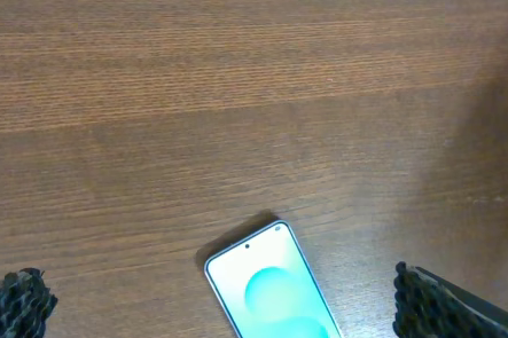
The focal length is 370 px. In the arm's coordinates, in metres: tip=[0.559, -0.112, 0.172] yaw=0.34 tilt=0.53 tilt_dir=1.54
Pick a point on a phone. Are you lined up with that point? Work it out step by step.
Phone: pixel (259, 272)
Spot straight below the gripper: (172, 211)
Error right in the image ≈ 0.063 m
Error up in the image ≈ -0.044 m
Image right, in the arm's axes = (cos(yaw), sin(yaw)) = (cos(0.34), sin(0.34)) = (0.943, 0.333)
Image up, in the arm's axes = (-sin(yaw), cos(yaw)) = (-0.333, 0.943)
Move = error right × image right + error up × image up = 0.063 × (0.943, 0.333) + (-0.044) × (-0.333, 0.943) = (0.074, -0.021) m
Goal = tip + move = (0.559, -0.112) + (0.074, -0.021) = (0.633, -0.133) m
Length of the move = √(0.074² + (-0.021)²) = 0.077 m
Lined up (within 0.02 m)? 0.077 ≥ 0.02, so no
